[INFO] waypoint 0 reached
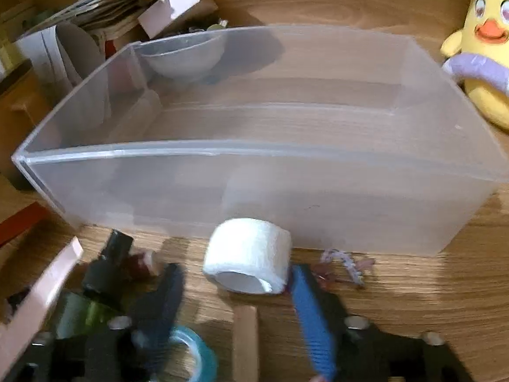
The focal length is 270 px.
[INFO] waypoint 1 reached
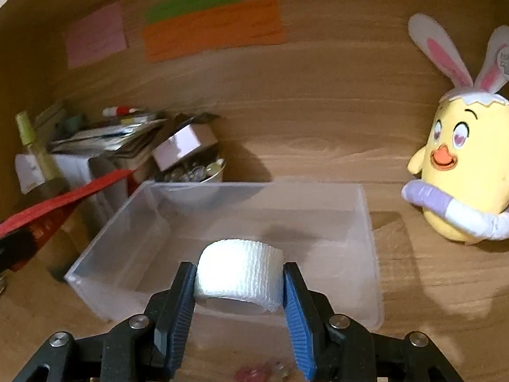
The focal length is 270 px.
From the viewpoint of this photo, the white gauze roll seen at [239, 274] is 10 centimeters away.
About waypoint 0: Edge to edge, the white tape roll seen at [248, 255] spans 4 centimeters.
